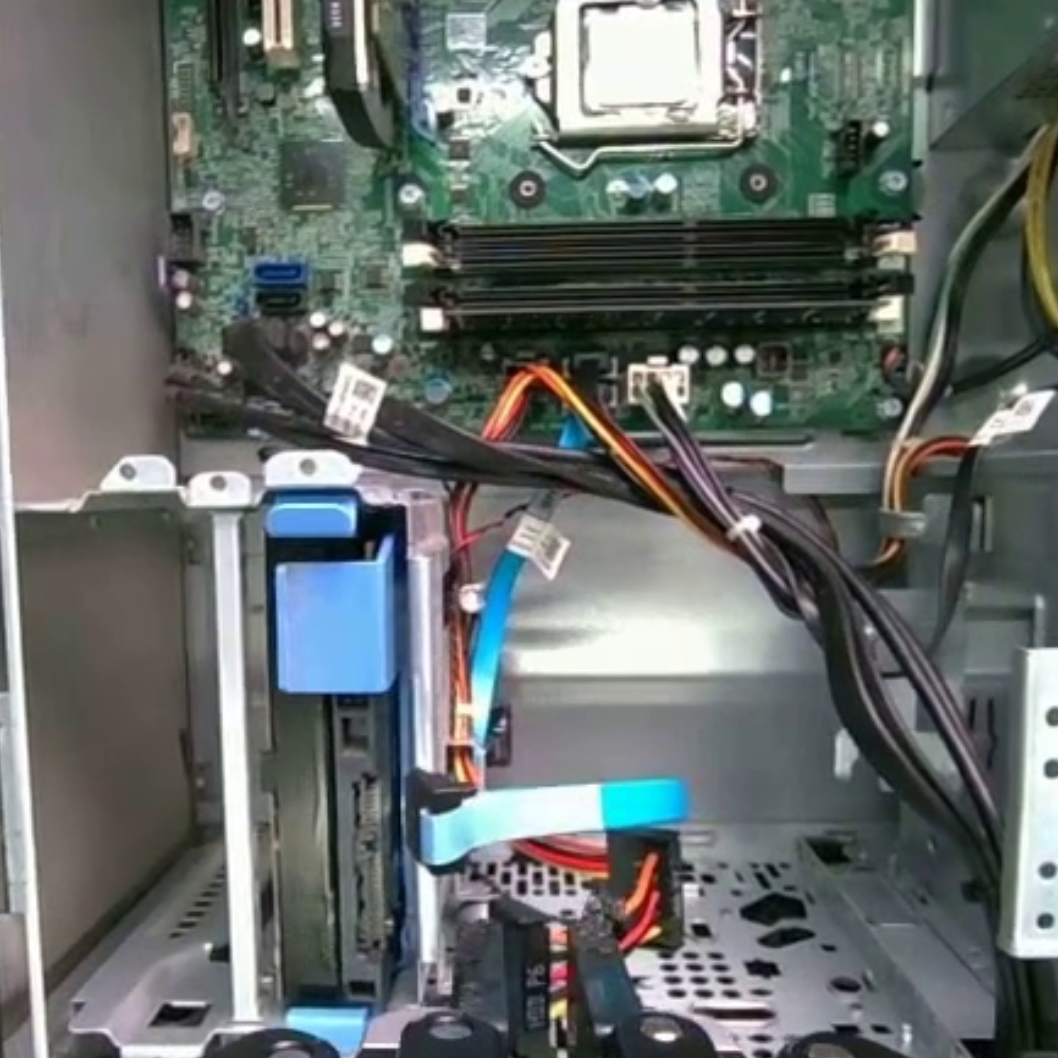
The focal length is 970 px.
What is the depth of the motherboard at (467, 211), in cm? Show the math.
True size ≈ 24.3 cm
Endpoints: (172, 211), (915, 211)
Apparent size = 915 - 172 = 743 px
Depth = focal length · true size / apparent size = 970 · 24.3 / 743 = 31.7 cm
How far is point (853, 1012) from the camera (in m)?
0.24
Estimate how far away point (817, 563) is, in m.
0.26
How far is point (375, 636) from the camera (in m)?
0.19
